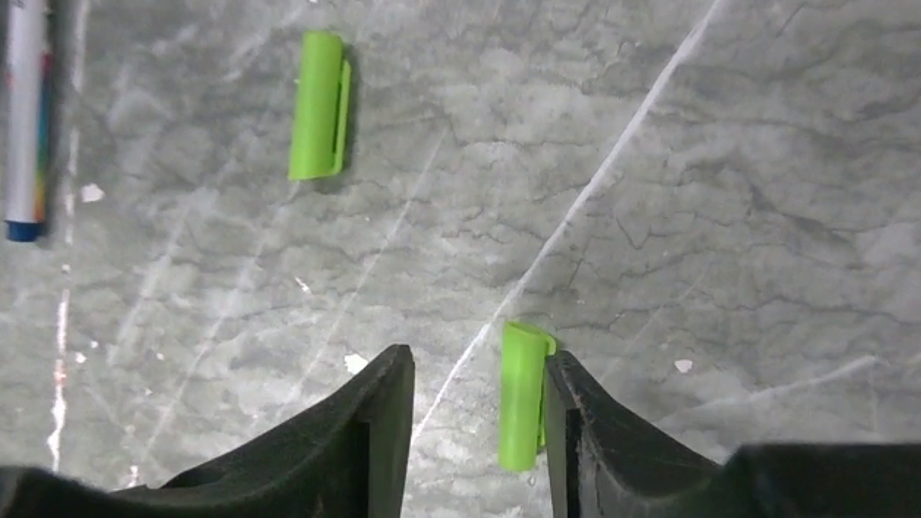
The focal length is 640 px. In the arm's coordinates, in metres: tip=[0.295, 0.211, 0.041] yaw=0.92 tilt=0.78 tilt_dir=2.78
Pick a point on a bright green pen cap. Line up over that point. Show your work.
Bright green pen cap: pixel (321, 99)
Spot straight below the gripper: (516, 338)
Offset right in the image ~ -0.054 m
Offset up in the image ~ 0.067 m
Image right, in the arm's axes = (cos(yaw), sin(yaw)) = (cos(0.92), sin(0.92)) = (0.606, 0.796)
Image up, in the arm's axes = (-sin(yaw), cos(yaw)) = (-0.796, 0.606)
Move = offset right * image right + offset up * image up = -0.054 * (0.606, 0.796) + 0.067 * (-0.796, 0.606) = (-0.086, -0.002) m
Target = tip + move = (0.295, 0.211) + (-0.086, -0.002) = (0.209, 0.209) m
Distance to move = sqrt((-0.086)**2 + (-0.002)**2) = 0.086 m
Lined up before moving (within 0.02 m)? 0.086 >= 0.02, so no
